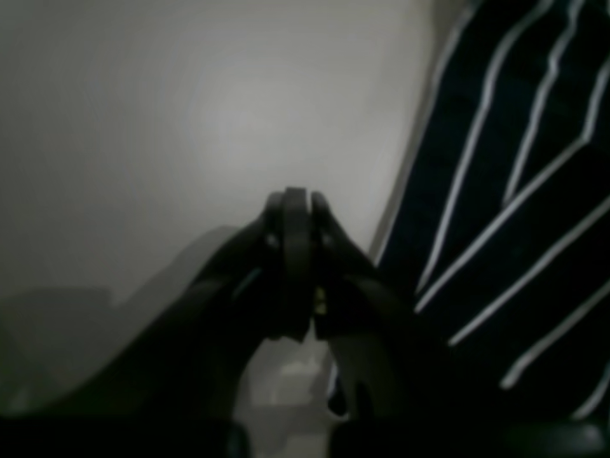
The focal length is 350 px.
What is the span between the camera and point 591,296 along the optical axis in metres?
0.161

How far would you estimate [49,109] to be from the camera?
156 mm

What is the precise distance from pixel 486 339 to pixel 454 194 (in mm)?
67

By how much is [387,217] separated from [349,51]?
0.082 meters

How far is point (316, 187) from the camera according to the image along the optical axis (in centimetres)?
16.0

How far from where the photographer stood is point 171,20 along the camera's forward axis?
0.163 meters

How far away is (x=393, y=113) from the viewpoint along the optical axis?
165mm

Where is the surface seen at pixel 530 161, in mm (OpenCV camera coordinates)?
(105, -31, 165)

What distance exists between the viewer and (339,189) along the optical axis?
161 millimetres

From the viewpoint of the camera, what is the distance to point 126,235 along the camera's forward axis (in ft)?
0.504

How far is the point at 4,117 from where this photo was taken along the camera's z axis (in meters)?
0.155

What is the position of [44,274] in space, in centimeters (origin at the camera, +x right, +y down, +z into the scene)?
(-11.7, 2.0, 15.0)

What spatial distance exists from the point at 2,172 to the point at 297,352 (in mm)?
158

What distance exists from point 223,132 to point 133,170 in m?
0.045

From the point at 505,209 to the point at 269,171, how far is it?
11.0 centimetres

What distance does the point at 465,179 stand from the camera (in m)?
0.161

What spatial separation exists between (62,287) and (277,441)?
4.66 inches

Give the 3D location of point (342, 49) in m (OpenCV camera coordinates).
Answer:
(0.018, -0.086, 0.167)
